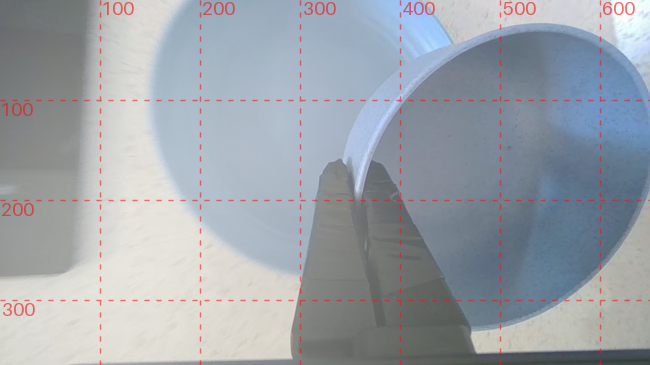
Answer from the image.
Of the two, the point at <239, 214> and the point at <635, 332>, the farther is the point at <635, 332>.
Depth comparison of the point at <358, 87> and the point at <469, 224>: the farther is the point at <358, 87>.
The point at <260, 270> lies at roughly 8.0 inches from the camera.
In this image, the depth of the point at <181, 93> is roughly 7.5 inches.
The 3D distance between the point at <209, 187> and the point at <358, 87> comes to 4.7 inches.
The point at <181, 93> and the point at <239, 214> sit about 3.1 inches from each other.
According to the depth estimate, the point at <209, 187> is 7.7 inches from the camera.
